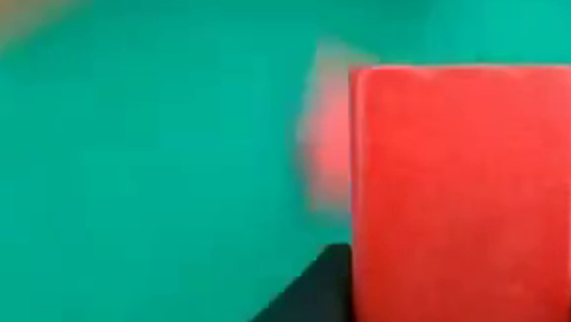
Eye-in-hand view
From where this photo was taken, how far away is the magenta-red rectangular block at x=464, y=277? Give it in centimetres. Answer in JSON. -> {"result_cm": 7.9}
Give me the depth of pixel x=156, y=243. Give it in centimetres. Answer in JSON. -> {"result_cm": 17.5}
What is the depth value of pixel x=556, y=142? Give it in centimetres. Answer in JSON. -> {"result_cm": 7.7}
distance from camera to pixel x=251, y=275? Give it in centimetres. Answer in JSON. -> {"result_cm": 17.6}
How far away from the viewer does pixel x=205, y=86 sit? Give it in centimetres. Answer in JSON. -> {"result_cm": 18.9}
Find the distance between pixel x=480, y=207 and the camera. Give it in centimetres. Answer in JSON. -> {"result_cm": 7.8}
